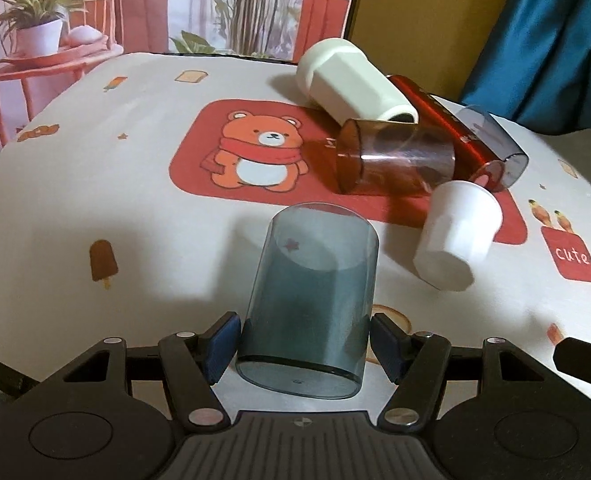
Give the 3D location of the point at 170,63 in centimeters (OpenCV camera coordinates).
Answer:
(-19.6, -27.3, 44.0)

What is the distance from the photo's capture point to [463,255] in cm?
20.4

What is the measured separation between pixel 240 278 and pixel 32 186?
0.233 m

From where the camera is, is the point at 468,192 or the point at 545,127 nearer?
the point at 468,192

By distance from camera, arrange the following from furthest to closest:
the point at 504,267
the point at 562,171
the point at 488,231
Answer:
the point at 562,171
the point at 504,267
the point at 488,231

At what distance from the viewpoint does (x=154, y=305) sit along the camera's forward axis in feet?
0.654

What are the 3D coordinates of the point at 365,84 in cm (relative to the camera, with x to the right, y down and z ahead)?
(6.9, -15.4, 30.0)

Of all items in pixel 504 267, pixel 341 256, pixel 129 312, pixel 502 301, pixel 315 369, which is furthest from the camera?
pixel 504 267

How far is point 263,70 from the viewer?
0.447 metres

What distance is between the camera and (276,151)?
0.318 meters

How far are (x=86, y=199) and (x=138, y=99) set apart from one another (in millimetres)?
182

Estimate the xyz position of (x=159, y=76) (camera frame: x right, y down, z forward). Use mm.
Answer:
(-196, -234, 407)

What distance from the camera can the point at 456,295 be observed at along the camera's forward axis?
238mm

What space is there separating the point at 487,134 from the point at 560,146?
0.362 meters

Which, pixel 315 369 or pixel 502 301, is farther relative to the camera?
pixel 502 301

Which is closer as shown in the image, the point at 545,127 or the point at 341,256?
the point at 341,256

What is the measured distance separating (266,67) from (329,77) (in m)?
0.182

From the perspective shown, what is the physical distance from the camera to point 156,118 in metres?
0.333

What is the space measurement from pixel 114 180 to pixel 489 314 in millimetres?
339

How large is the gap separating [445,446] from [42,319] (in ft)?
0.780

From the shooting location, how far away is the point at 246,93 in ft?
1.287

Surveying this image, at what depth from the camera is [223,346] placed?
11.8 centimetres

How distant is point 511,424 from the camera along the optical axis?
49 mm
